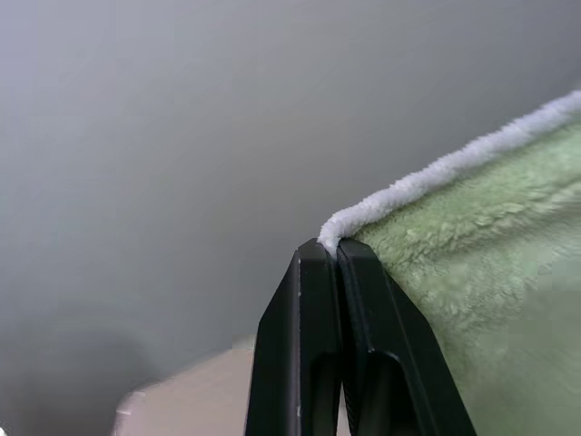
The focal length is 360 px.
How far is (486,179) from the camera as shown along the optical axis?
3.46 inches

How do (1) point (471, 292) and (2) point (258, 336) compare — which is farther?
(1) point (471, 292)

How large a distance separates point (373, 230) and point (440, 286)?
0.88 inches

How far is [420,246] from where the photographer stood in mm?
88

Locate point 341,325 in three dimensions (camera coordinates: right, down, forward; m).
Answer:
(0.010, 0.021, 0.072)

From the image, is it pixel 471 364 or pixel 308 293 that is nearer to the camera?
pixel 308 293

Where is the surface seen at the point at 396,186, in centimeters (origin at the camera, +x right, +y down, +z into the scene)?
(2.6, -0.8, 8.9)

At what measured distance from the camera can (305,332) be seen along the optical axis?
0.208 feet

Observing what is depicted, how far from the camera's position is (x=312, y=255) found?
0.082 metres

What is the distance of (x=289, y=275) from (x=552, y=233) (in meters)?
0.069

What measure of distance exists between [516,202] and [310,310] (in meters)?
0.059

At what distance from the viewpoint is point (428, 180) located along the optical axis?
0.088 meters

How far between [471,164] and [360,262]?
38mm

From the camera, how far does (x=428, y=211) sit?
0.291ft

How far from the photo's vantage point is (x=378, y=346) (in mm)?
61

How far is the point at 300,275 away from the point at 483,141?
5.7 cm

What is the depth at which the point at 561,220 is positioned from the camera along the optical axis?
8.9 cm

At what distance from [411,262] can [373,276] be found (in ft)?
0.062

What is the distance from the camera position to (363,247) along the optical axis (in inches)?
3.35

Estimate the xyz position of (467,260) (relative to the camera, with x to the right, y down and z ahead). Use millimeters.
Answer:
(45, 10, 90)

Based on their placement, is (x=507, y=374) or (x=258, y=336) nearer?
(x=258, y=336)
